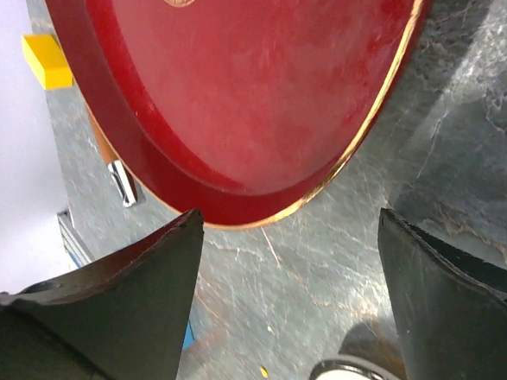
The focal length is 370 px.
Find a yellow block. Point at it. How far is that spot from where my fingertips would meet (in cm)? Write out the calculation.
Where the fingertips would meet: at (290, 217), depth ≈ 14.9 cm
Yellow block: at (44, 58), depth ≈ 35.7 cm
Ahead = object depth − fingertip depth = 35.7 − 14.9 = 20.8 cm
Right of the fingertips ≈ -23.9 cm
Down from the fingertips ≈ -12.9 cm
Total distance = √(ahead² + right² + down²) = √(20.8² + (-23.9)² + (-12.9)²) = 34.2 cm
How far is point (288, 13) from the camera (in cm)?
15.1
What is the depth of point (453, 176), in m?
0.129
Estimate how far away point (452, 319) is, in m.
0.080
